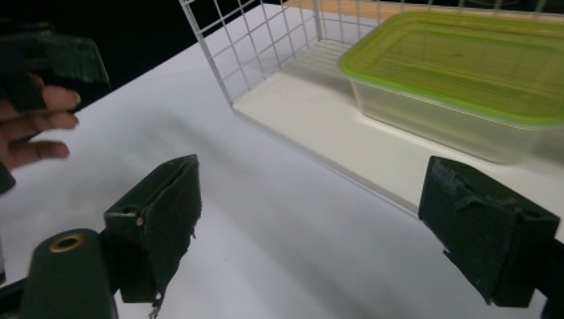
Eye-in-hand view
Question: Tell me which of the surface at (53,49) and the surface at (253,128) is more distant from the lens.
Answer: the surface at (253,128)

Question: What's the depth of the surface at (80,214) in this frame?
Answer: 11.0 in

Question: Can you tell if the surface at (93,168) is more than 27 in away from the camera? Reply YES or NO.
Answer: NO

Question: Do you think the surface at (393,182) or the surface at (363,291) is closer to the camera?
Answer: the surface at (363,291)

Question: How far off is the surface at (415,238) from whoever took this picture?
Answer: 7.5 in

